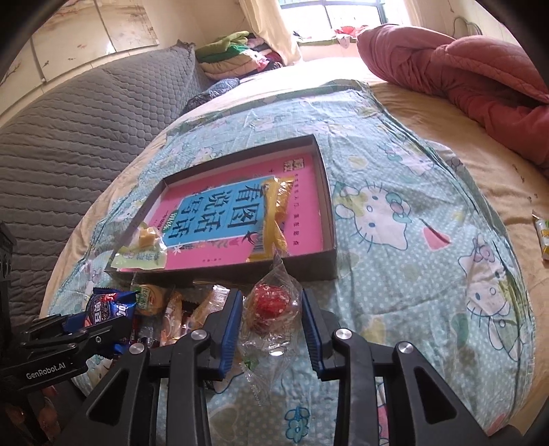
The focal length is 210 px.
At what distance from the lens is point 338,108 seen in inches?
16.76

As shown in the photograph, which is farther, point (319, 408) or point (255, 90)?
point (255, 90)

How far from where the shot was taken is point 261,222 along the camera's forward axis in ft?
0.782

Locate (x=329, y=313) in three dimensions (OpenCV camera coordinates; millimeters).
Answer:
(27, 35, 95)

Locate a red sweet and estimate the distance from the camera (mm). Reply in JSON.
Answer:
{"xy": [270, 303], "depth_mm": 108}

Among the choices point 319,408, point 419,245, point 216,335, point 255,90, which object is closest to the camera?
point 216,335

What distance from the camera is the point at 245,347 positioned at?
10.2cm

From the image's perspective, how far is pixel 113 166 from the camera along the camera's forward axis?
0.635 meters

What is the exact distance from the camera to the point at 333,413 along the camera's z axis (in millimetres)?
100

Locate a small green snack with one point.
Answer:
(542,237)

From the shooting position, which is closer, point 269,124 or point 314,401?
point 314,401

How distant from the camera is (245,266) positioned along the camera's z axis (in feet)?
0.553

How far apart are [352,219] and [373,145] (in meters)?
0.176

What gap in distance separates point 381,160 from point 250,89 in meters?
0.914

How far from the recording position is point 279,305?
0.354 feet

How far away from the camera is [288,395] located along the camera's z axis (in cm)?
11.8

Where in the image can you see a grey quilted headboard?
(68, 144)

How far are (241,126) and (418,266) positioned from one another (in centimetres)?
51.7

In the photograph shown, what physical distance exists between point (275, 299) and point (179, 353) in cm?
5.8

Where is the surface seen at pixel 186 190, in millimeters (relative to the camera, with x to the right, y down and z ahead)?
(-155, -90, 354)

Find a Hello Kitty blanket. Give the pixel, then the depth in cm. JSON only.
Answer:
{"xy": [412, 219], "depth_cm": 18.7}
